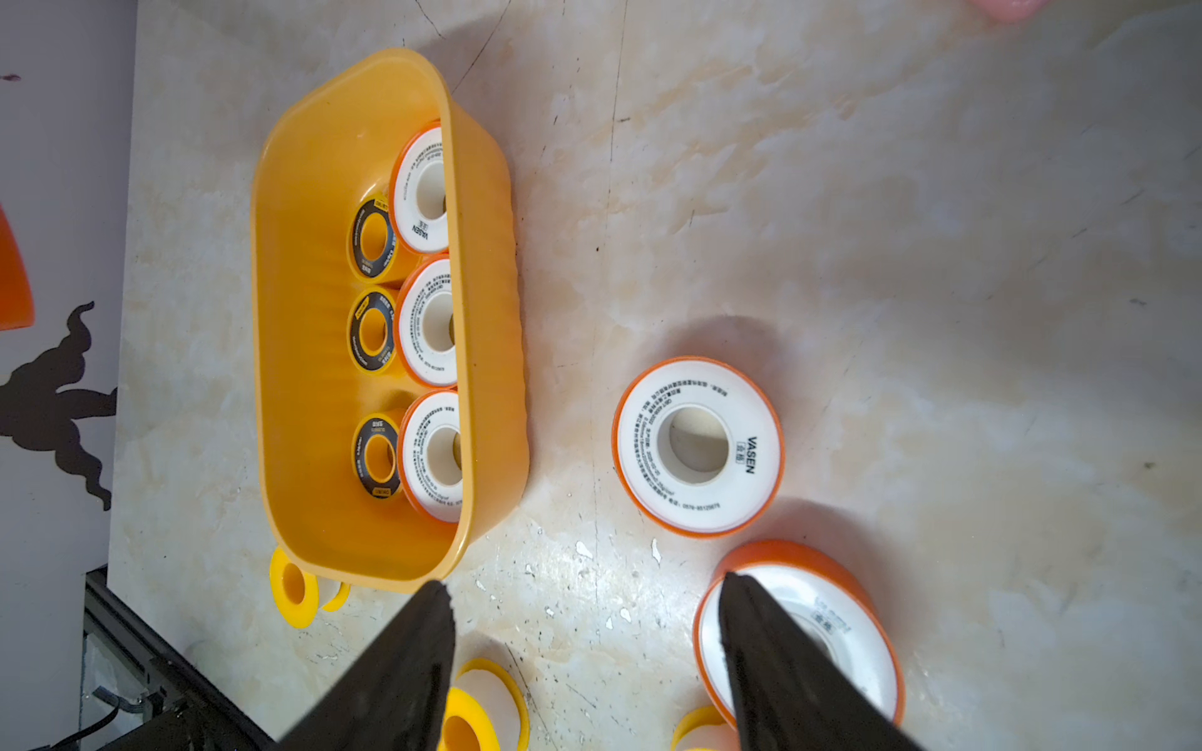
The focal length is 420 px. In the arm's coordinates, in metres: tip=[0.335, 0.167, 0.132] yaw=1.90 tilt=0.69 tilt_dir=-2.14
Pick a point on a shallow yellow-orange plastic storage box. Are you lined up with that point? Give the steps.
Shallow yellow-orange plastic storage box: pixel (357, 538)
Spot straight below the gripper: (691, 503)
Gap right in the picture ≈ -0.192 m
Gap up in the picture ≈ -0.038 m
Picture right, in the arm's axes = (cos(yaw), sin(yaw)) = (cos(1.90), sin(1.90)) = (-0.323, 0.946)
Picture up, in the arm's axes = (-sin(yaw), cos(yaw)) = (-0.946, -0.323)
Move = gap right * picture right + gap up * picture up = -0.192 * (-0.323, 0.946) + (-0.038) * (-0.946, -0.323) = (0.098, -0.169) m
Goal = tip + move = (0.335, 0.167) + (0.098, -0.169) = (0.433, -0.002) m
Distance to move = sqrt(0.098^2 + (-0.169)^2) = 0.195 m
Lined up (within 0.02 m)? 0.195 >= 0.02, so no
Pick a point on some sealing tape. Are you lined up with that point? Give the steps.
Sealing tape: pixel (698, 442)
Spot straight below the gripper: (691, 503)
Gap right in the picture ≈ -0.002 m
Gap up in the picture ≈ 0.023 m
Picture right, in the arm's axes = (cos(yaw), sin(yaw)) = (cos(1.90), sin(1.90)) = (-0.323, 0.946)
Picture up, in the arm's axes = (-sin(yaw), cos(yaw)) = (-0.946, -0.323)
Move = gap right * picture right + gap up * picture up = -0.002 * (-0.323, 0.946) + 0.023 * (-0.946, -0.323) = (-0.021, -0.009) m
Goal = tip + move = (0.335, 0.167) + (-0.021, -0.009) = (0.314, 0.158) m
Distance to move = sqrt((-0.021)^2 + (-0.009)^2) = 0.023 m
Lined up (within 0.02 m)? 0.023 >= 0.02, so no
